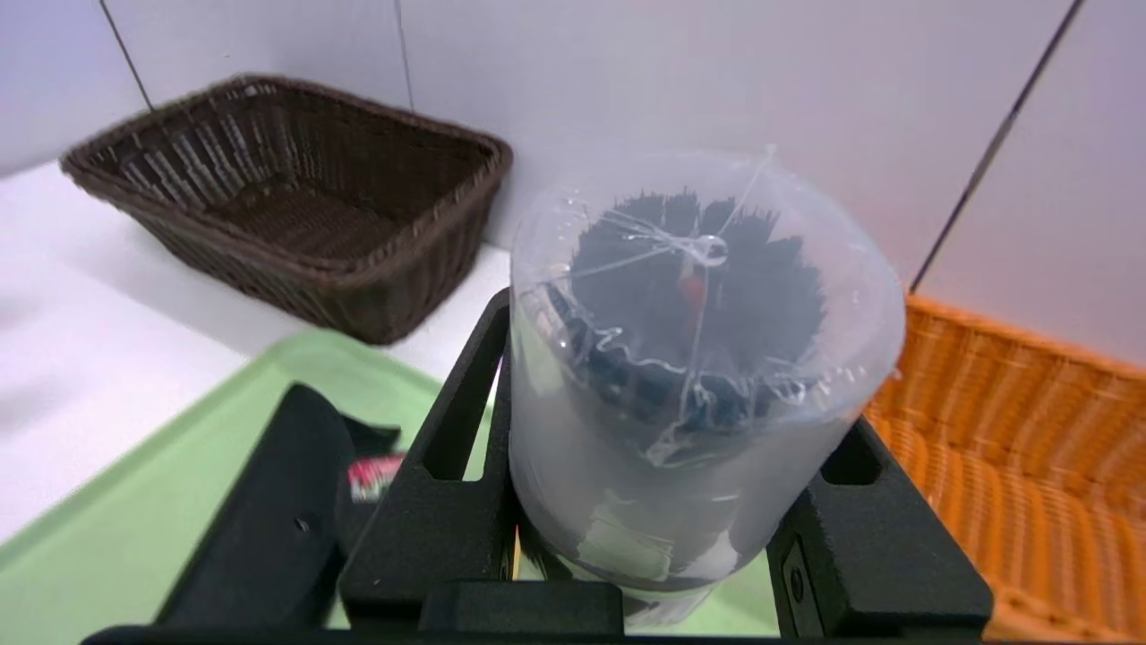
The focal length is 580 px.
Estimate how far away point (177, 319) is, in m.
0.445
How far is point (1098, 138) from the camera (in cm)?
28.3
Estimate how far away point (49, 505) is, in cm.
32.9
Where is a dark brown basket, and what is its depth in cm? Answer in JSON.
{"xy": [304, 189], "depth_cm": 56.7}
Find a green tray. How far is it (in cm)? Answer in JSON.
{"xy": [93, 563], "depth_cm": 30.4}
